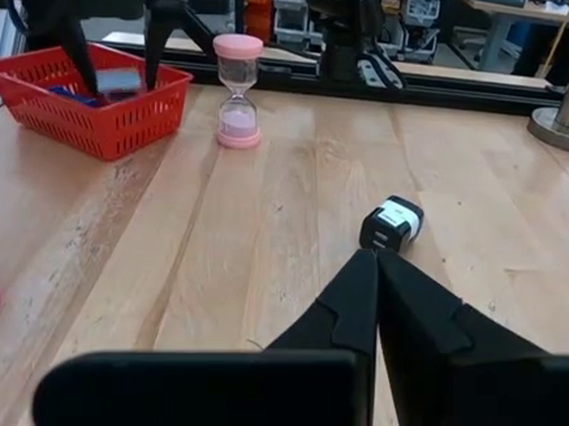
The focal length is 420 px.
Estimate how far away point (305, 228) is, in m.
0.329
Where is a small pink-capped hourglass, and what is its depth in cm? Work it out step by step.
Location: (240, 48)
Edge pixels: (238, 34), (238, 147)
Size in the image = 147 - 34 = 113 px
Real size ~ 10.5 cm
Depth = focal length * real size / size in the image = 420 * 10.5 / 113 = 39.0 cm
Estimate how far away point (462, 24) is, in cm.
339.8
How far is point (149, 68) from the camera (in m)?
0.367
